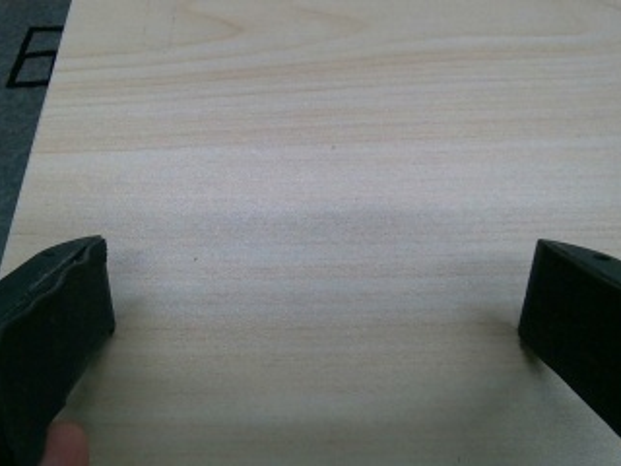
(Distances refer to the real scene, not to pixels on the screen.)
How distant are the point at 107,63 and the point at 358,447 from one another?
0.129 meters

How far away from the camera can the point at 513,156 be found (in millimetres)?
121

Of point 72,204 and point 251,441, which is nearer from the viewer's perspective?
point 251,441

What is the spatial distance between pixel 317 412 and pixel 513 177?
0.080m

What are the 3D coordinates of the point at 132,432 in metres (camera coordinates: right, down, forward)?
(-0.037, 0.041, 0.084)

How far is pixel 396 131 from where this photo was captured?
0.403 ft

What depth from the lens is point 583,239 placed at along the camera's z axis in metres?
0.111

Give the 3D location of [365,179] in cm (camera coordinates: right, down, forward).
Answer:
(1.5, -1.4, 11.5)

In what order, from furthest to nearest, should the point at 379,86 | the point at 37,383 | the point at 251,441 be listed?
the point at 379,86
the point at 251,441
the point at 37,383

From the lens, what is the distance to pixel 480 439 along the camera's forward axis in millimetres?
88

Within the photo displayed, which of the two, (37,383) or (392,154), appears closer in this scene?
(37,383)

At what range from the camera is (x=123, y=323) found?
3.68 inches

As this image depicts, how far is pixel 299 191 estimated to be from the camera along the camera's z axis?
0.367 ft

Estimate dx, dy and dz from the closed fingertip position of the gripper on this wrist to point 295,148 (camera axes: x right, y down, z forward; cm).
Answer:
(-0.5, -3.1, 0.4)

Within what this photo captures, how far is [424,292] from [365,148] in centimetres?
4.3

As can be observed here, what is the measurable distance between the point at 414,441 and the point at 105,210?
91 mm

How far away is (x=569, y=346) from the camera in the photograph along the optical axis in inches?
3.04

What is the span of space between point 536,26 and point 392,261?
4.06 inches

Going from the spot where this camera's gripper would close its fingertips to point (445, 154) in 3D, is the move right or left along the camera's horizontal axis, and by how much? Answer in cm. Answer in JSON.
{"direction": "right", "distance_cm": 3.7}

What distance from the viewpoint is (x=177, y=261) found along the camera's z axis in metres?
0.101

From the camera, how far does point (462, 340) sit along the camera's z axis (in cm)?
9.7

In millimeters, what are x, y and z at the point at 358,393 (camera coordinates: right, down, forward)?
(10, 34, 91)

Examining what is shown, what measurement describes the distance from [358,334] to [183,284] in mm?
42

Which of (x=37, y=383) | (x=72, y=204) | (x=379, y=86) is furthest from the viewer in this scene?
(x=379, y=86)

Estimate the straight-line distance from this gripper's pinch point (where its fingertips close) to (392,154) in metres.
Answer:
0.037

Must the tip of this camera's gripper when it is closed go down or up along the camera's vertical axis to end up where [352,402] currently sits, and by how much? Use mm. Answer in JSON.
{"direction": "down", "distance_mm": 28}

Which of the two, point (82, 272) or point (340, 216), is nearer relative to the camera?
point (82, 272)
